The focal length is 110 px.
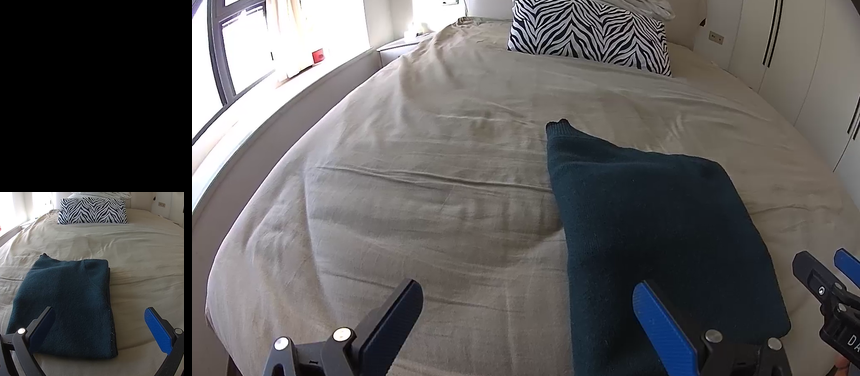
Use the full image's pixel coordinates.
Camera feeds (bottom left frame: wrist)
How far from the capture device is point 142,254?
1.293ft

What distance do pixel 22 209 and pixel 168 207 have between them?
313.2 centimetres

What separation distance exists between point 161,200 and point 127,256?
7.365ft

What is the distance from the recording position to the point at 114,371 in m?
0.14

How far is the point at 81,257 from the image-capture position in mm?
412

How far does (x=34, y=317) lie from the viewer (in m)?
0.20

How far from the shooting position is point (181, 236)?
586mm

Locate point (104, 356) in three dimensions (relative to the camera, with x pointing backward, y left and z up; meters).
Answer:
(-0.147, -0.017, -0.116)

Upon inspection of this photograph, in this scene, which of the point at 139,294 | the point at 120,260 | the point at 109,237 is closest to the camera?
the point at 139,294

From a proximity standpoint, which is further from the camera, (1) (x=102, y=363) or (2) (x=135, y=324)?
(2) (x=135, y=324)

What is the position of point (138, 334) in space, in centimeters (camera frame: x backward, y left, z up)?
(-19.3, -9.4, -10.6)

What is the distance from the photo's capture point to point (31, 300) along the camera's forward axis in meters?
0.22

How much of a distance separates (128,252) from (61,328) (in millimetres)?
365

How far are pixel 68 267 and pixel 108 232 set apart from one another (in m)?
0.41

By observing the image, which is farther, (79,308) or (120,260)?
(120,260)

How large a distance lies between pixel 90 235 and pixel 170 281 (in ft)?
1.47

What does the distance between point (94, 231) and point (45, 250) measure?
0.999 feet

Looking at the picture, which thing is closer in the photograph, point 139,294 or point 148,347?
point 148,347

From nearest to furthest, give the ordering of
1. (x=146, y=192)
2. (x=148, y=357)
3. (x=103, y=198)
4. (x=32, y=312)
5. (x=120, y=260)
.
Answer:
(x=148, y=357) → (x=32, y=312) → (x=120, y=260) → (x=103, y=198) → (x=146, y=192)

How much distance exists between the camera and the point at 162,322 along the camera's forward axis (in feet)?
0.24

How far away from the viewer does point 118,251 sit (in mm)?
423

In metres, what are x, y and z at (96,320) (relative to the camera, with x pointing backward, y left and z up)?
(-0.194, -0.008, -0.067)

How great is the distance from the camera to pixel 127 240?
1.590ft
